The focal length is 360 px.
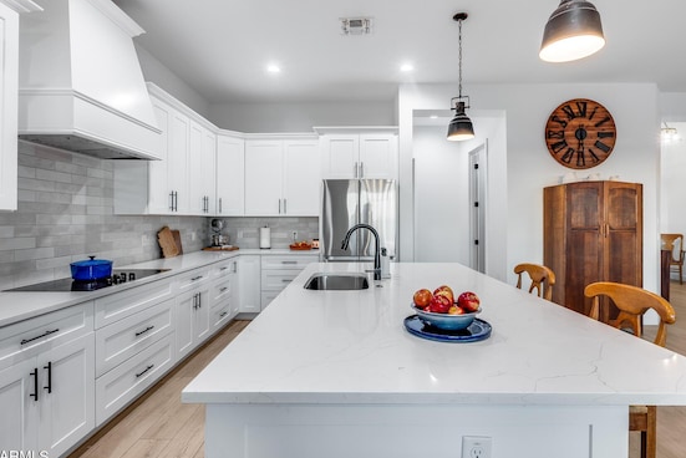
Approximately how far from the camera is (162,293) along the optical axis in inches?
109

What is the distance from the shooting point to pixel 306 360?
1.05m

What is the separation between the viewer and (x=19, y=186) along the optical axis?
2163mm

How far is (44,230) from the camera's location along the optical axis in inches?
92.7

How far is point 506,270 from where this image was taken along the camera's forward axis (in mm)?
4358

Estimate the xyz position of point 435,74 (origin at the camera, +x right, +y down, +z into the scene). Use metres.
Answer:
(1.02, -1.72, 3.93)

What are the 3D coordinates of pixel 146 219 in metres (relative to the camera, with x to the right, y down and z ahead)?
(-1.86, -0.10, 3.54)

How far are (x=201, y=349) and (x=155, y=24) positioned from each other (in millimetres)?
2911

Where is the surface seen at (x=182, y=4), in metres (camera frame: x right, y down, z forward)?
(-1.17, -1.65, 2.66)

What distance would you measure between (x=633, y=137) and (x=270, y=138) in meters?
4.44

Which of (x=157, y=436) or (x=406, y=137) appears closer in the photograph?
(x=157, y=436)

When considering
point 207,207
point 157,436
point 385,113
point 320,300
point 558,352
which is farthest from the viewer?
point 385,113

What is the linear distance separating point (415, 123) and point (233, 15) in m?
3.60

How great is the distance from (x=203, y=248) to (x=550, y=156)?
448 centimetres

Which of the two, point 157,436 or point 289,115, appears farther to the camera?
point 289,115

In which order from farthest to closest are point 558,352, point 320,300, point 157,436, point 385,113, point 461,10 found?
point 385,113 > point 461,10 > point 157,436 > point 320,300 > point 558,352

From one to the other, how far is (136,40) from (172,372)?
9.46ft

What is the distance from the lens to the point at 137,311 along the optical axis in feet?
8.01

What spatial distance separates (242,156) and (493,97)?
320 centimetres

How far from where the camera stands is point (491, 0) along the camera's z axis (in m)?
2.54

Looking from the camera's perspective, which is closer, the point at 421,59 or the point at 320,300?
the point at 320,300

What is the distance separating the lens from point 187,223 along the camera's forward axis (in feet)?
14.4

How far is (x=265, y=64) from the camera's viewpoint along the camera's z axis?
3714 mm
